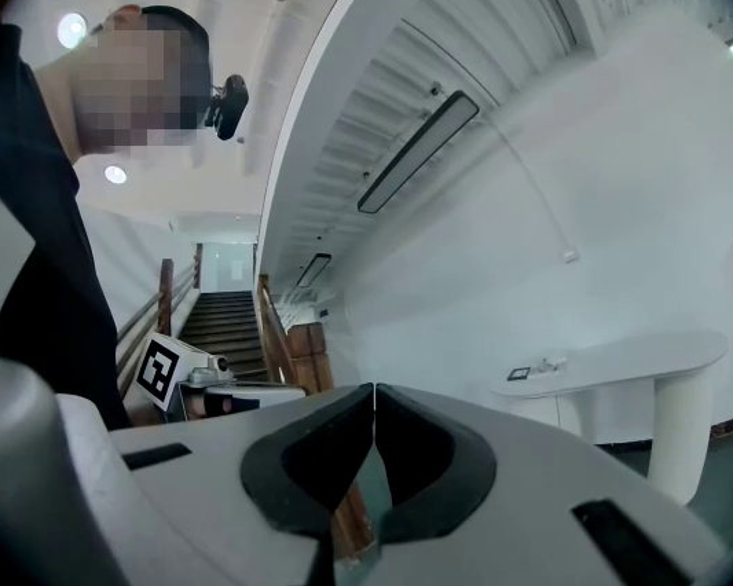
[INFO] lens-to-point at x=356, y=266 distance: 312cm
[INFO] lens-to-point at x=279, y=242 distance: 226cm
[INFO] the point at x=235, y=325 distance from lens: 332cm
